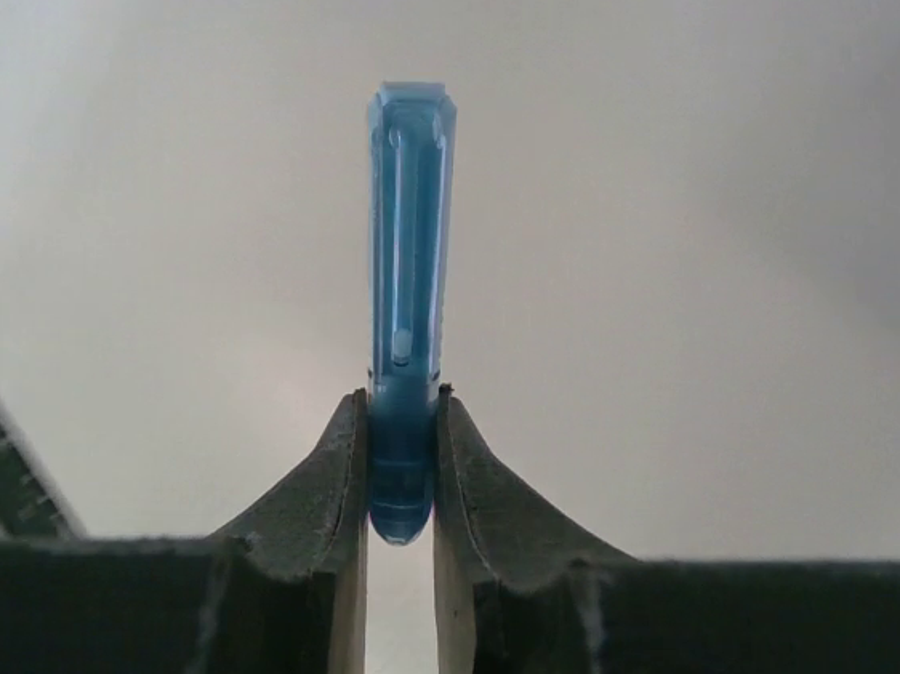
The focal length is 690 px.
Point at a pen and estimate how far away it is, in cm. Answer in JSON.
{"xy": [412, 232], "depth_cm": 10.7}
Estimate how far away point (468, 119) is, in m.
0.295
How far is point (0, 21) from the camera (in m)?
0.445
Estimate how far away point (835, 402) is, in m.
0.231
